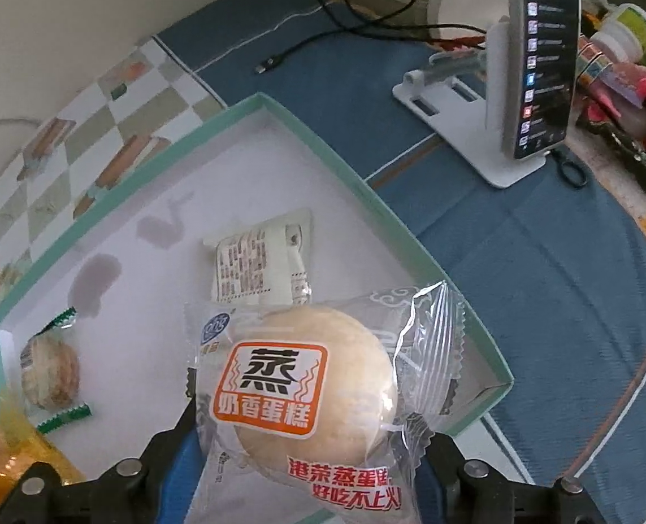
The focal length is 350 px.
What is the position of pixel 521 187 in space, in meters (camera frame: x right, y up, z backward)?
(0.131, 0.053, -0.200)

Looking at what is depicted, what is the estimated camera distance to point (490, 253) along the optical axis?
0.18 m

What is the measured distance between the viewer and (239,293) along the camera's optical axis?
170mm

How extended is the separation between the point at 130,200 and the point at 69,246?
2.31 inches

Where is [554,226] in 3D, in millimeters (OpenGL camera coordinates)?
(148, 28, -187)

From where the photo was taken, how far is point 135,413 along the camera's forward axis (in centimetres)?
16.9

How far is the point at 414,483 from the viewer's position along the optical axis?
0.247 feet

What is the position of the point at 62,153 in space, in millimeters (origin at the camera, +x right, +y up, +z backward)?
(-278, 131, -288)

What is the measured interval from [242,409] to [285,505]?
0.337ft

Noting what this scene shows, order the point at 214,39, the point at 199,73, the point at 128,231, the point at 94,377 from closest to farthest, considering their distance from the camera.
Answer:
the point at 94,377, the point at 128,231, the point at 199,73, the point at 214,39

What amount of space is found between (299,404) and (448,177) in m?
0.18

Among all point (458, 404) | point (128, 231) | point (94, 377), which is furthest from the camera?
point (128, 231)

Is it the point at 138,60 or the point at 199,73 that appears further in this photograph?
the point at 138,60

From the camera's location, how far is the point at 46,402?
0.16 m

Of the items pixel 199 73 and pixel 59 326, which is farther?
pixel 199 73

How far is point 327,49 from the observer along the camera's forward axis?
278 millimetres

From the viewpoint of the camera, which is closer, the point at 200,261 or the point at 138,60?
the point at 200,261

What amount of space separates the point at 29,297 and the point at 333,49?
0.34 m

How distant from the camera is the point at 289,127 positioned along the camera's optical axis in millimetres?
216

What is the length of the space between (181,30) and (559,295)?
18.93 inches

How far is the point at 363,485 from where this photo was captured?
0.234ft

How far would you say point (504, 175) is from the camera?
20.1cm

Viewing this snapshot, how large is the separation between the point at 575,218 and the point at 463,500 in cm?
20.4
